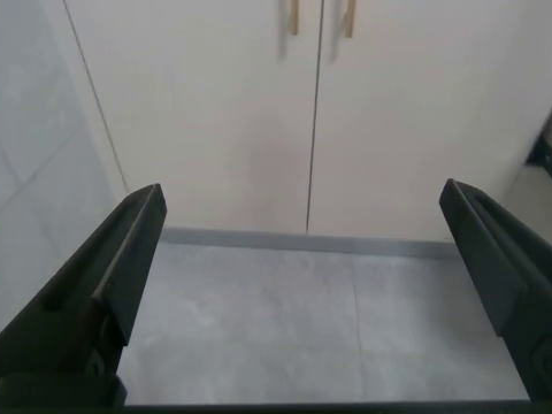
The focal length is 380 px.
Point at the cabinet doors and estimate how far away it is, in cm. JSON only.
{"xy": [312, 93], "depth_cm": 63.7}
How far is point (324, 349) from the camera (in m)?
0.79
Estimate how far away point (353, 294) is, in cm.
89.6
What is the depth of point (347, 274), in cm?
94.2
